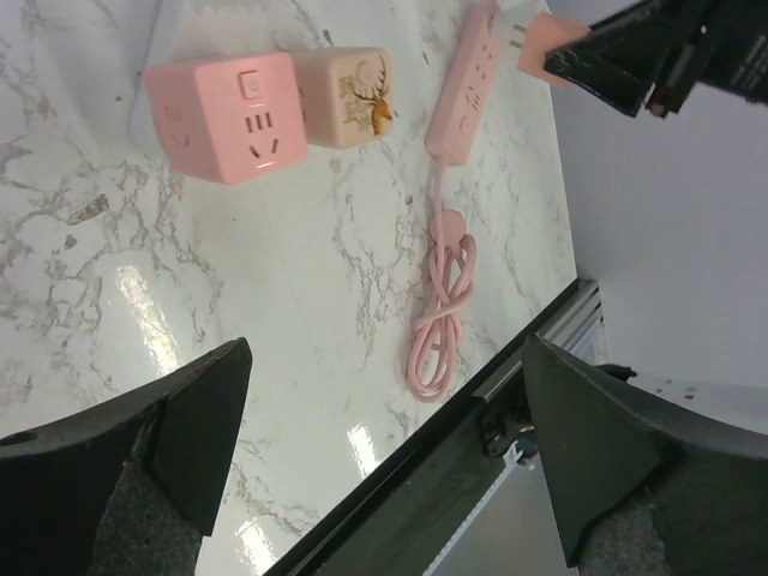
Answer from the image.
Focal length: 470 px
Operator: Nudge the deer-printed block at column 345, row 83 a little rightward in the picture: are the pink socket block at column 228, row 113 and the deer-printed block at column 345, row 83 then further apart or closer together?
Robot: further apart
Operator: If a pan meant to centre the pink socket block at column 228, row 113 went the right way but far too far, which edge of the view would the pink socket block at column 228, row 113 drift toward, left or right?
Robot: right
